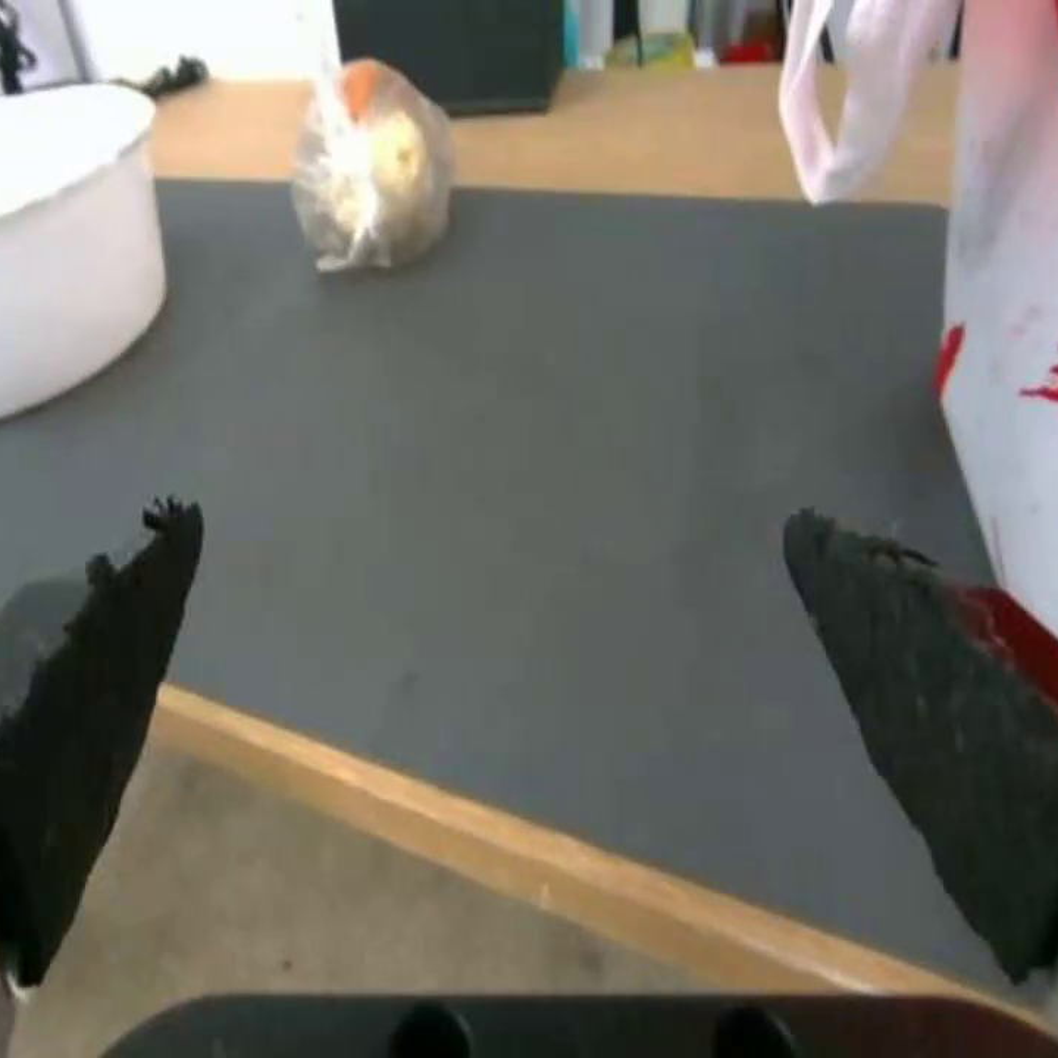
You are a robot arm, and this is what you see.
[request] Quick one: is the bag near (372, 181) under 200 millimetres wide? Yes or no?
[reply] yes
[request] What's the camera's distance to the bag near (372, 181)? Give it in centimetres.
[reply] I'd say 45.8 centimetres.
